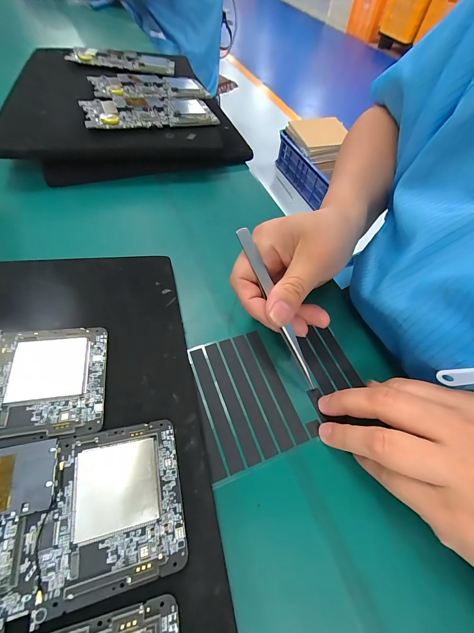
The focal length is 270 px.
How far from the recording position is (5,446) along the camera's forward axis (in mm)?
144

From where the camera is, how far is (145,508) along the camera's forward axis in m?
0.14

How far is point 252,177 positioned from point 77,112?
0.695ft

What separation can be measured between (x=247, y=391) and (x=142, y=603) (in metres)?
0.12

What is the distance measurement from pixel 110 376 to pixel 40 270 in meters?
0.11

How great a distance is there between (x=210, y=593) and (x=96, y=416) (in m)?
0.11

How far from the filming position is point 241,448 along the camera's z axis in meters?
0.18

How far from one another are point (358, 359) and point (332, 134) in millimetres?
1730

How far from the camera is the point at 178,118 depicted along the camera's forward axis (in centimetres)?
33.0

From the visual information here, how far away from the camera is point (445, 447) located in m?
0.13

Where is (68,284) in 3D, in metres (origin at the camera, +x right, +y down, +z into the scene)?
(-0.133, -0.025, 0.214)

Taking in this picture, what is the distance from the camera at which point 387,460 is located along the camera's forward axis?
0.14m

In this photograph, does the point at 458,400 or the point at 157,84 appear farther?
the point at 157,84

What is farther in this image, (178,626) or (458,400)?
(458,400)

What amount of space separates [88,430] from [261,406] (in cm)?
11.3

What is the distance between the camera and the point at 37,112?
0.31 m

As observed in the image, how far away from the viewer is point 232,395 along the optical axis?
20.2cm

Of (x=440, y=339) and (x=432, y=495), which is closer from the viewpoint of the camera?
(x=432, y=495)

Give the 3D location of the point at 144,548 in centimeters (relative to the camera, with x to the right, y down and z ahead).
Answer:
(-4.6, 11.5, 13.5)

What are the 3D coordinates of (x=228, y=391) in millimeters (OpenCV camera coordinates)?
(-7, 56, 204)

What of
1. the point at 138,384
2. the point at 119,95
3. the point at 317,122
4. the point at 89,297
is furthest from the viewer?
the point at 317,122

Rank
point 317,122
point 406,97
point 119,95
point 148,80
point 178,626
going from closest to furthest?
1. point 178,626
2. point 406,97
3. point 119,95
4. point 148,80
5. point 317,122

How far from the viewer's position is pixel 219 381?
8.14 inches
